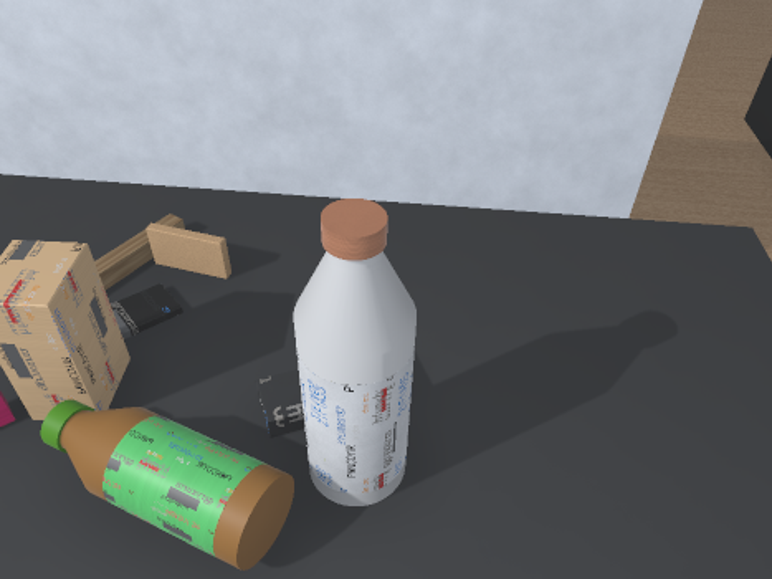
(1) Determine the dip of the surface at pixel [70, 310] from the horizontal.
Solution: roughly 90°
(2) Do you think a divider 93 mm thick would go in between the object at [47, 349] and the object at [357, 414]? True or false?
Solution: true
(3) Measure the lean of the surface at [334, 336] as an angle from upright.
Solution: roughly 25°
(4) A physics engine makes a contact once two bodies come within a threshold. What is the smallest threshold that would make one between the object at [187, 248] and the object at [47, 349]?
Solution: roughly 103 mm
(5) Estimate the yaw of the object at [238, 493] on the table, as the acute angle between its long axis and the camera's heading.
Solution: roughly 64°
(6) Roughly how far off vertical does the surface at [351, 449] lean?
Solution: roughly 0°
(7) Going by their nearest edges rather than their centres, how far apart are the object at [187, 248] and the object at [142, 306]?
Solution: roughly 27 mm
